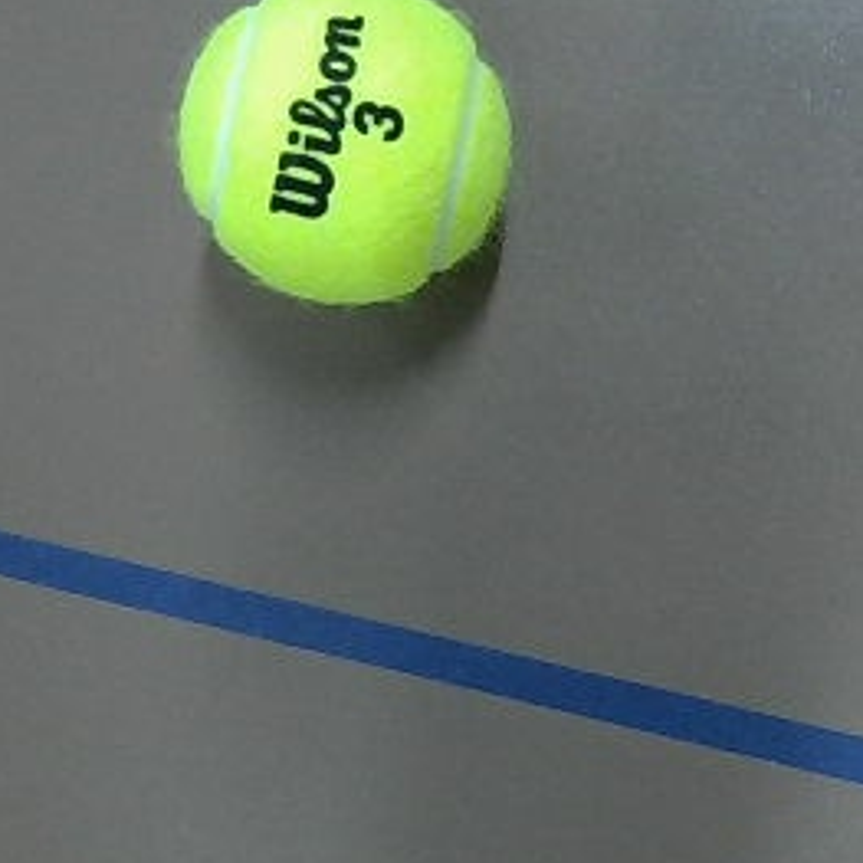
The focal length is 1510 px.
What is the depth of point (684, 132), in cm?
35.1
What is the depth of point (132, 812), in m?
0.348
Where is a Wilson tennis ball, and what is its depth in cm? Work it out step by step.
Position in the image: (339, 123)
Edge pixels: (178, 139), (510, 139)
Size in the image = 510 - 178 = 332 px
Real size ≈ 6.7 cm
Distance from the camera = focal length · real size / size in the image = 1510 · 6.7 / 332 = 30.5 cm
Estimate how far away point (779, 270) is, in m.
0.346
